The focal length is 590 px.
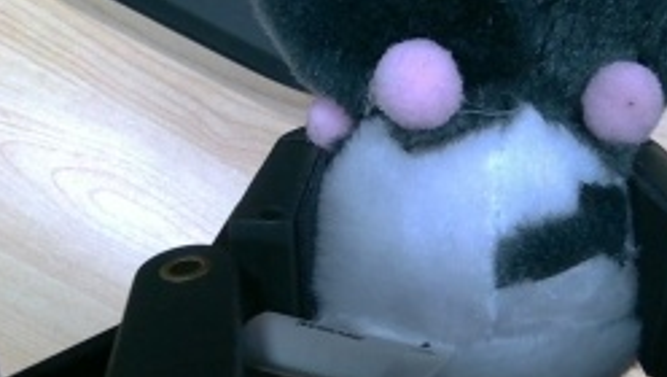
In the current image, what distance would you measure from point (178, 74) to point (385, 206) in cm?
23.9

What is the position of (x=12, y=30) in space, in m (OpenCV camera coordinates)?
(-0.157, -0.078, 0.306)

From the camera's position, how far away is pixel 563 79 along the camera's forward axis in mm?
73

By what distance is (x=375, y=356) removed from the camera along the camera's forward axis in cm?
7.5

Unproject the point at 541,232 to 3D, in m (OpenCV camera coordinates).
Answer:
(0.027, 0.006, 0.074)

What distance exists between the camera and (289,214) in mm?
78

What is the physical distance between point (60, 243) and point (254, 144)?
0.357 feet

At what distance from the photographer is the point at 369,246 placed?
0.265 ft

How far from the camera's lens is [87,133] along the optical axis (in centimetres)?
30.5

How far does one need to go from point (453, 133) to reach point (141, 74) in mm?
253

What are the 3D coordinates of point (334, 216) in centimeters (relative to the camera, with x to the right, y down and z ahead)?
(0.0, 0.4, 8.5)

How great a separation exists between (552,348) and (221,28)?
251mm

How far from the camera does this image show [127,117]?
11.88 inches

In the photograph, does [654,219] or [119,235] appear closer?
[654,219]

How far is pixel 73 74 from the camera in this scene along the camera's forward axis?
304 millimetres

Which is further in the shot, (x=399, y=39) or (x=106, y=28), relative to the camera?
(x=106, y=28)

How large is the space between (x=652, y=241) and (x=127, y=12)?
280 millimetres

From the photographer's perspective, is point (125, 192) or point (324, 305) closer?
point (324, 305)

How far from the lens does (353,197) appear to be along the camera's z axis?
0.082 metres

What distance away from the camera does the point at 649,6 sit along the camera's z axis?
0.070 metres
